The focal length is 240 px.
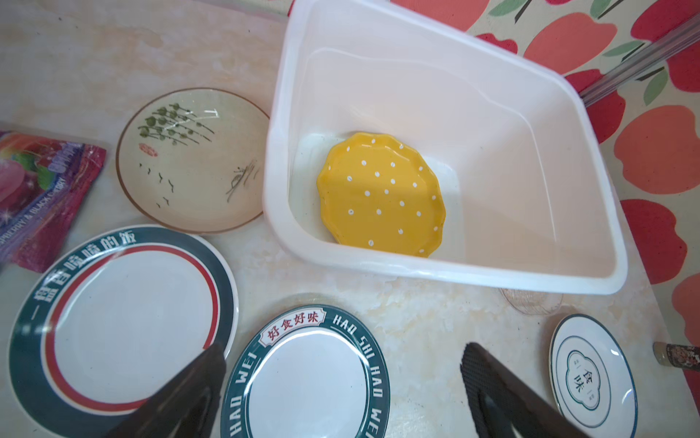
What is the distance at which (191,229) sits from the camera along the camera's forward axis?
0.860 ft

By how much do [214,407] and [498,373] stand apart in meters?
0.096

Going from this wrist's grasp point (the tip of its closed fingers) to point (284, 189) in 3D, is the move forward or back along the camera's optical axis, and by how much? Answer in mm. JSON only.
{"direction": "forward", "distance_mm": 55}

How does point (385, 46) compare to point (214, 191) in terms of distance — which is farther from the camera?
point (214, 191)

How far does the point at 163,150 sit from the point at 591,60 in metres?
0.902

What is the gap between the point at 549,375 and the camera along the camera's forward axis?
359mm

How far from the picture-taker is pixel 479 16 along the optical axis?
47.6 cm

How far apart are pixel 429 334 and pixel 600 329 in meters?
0.323

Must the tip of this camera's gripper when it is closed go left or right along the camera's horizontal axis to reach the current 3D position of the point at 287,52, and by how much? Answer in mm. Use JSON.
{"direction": "left", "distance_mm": 42}

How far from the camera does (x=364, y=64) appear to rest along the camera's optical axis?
0.288 metres

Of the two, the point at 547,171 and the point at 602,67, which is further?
the point at 602,67

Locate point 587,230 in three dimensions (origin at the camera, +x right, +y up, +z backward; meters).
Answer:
(0.241, -0.015, -0.242)

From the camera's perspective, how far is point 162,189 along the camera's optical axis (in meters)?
0.284

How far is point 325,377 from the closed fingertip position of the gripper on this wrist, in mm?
231

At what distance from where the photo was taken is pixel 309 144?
361mm

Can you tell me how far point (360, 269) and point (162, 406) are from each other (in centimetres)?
10.6

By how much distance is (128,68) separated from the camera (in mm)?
319

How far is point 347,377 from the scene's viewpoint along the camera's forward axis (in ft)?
0.961

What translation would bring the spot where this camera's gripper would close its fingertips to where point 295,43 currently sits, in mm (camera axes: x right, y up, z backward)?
(-38, 171, -89)

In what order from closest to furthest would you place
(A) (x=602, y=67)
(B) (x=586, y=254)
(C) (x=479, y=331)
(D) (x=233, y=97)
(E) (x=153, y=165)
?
(B) (x=586, y=254), (E) (x=153, y=165), (D) (x=233, y=97), (C) (x=479, y=331), (A) (x=602, y=67)

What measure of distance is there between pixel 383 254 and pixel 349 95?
9.20 inches

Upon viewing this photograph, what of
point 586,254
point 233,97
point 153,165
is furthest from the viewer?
point 233,97

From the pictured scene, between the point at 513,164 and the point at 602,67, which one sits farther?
the point at 602,67

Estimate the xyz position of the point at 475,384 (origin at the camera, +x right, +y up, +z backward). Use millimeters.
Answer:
(46, -56, -86)

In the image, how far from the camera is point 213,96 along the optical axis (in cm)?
31.2

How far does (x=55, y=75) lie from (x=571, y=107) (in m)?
0.604

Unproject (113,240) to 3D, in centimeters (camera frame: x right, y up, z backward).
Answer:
(-23.8, -2.5, -25.0)
